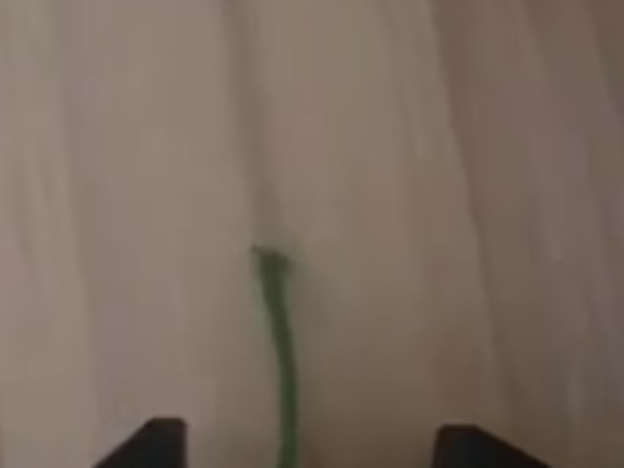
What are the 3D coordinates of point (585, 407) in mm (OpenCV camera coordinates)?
(28, 18, 107)

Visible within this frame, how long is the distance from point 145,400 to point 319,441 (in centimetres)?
2.1

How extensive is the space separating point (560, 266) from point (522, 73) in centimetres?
2.2

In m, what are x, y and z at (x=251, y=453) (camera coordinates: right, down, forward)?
(-0.007, 0.024, 0.111)

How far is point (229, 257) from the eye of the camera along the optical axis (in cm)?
11.6

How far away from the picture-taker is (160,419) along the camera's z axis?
104mm

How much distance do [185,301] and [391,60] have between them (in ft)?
0.118

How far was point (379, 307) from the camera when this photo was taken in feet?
0.368

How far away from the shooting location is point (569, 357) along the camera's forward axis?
108 mm

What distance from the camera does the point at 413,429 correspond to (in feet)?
0.358

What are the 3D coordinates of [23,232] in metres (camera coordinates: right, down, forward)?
(-0.035, 0.000, 0.120)

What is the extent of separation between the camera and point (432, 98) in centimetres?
11.6

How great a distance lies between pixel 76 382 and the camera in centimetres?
11.5

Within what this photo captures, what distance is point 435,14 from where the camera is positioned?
0.387ft

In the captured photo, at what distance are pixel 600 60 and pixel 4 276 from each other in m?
0.072

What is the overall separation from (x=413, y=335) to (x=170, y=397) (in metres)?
0.028

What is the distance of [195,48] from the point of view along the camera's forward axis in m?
0.121

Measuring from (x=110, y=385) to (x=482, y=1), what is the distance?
0.199 feet
